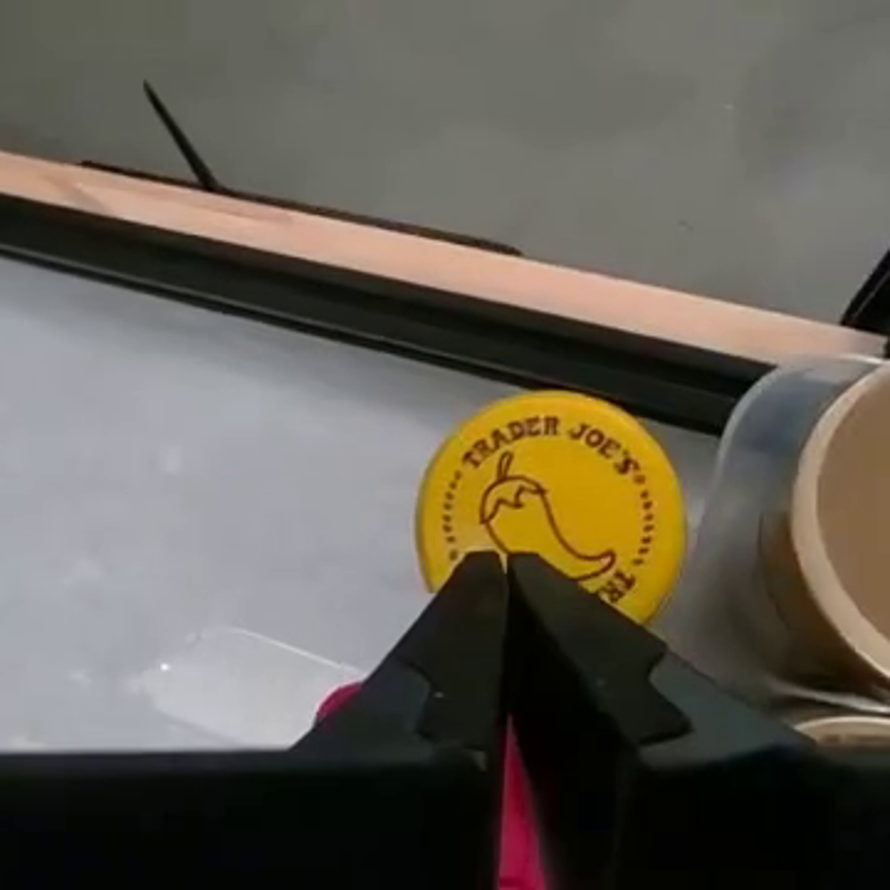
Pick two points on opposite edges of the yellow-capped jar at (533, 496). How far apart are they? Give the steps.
Physical size ≈ 4.7 cm
Edges: (425, 479), (683, 520)
Size in pixels = √((683 − 425)² + (520 − 479)²) = 261 px
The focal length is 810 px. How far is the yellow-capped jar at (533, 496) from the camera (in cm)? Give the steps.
Depth = focal length × physical size ÷ size in pixels = 810 × 4.7 ÷ 261 = 14.6 cm
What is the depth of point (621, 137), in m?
1.225
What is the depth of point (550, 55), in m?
1.286
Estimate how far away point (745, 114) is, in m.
1.197
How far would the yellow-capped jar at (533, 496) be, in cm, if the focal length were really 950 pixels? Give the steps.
Depth = focal length × physical size ÷ size in pixels = 950 × 4.7 ÷ 261 = 17.1 cm
